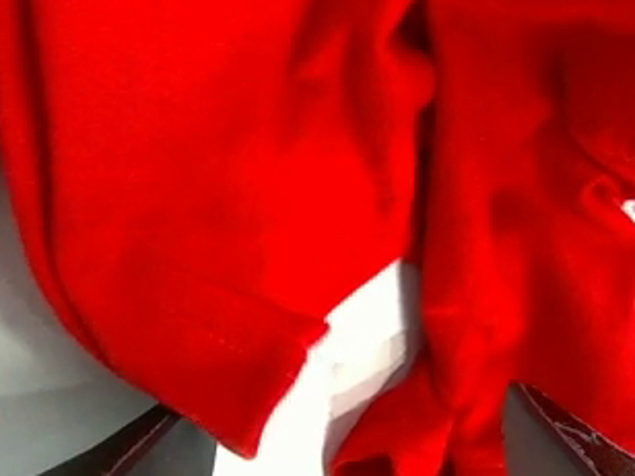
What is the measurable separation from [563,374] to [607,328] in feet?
0.051

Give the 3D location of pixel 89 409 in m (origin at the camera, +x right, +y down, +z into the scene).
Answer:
(-0.036, 0.027, 0.128)

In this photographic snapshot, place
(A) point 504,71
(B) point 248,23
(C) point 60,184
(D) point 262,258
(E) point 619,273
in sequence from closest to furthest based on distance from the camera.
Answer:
(C) point 60,184 < (B) point 248,23 < (D) point 262,258 < (A) point 504,71 < (E) point 619,273

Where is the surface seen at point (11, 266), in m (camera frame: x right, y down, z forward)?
(-0.043, 0.004, 0.115)

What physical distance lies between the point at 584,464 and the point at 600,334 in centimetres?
10.4

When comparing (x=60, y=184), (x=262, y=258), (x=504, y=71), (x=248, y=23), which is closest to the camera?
(x=60, y=184)

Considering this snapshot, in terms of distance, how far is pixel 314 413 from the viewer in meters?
0.173

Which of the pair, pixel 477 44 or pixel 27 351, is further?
pixel 477 44

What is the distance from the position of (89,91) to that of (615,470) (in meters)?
0.079

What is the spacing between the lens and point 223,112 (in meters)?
0.130

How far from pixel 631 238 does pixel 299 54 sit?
113mm

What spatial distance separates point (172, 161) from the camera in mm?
121

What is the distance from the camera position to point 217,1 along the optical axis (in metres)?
0.113

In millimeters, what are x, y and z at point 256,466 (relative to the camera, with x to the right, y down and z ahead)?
(-12, 47, 162)

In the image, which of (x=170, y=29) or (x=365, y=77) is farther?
(x=365, y=77)

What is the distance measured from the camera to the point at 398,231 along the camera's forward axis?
178 millimetres

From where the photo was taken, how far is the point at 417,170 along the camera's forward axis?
0.175 meters

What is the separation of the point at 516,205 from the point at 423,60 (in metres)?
0.049

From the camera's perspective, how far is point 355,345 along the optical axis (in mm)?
181

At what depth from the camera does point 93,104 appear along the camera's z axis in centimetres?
10.3

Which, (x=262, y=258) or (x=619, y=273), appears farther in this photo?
(x=619, y=273)

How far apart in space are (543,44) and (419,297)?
64 mm

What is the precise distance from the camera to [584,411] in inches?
7.66
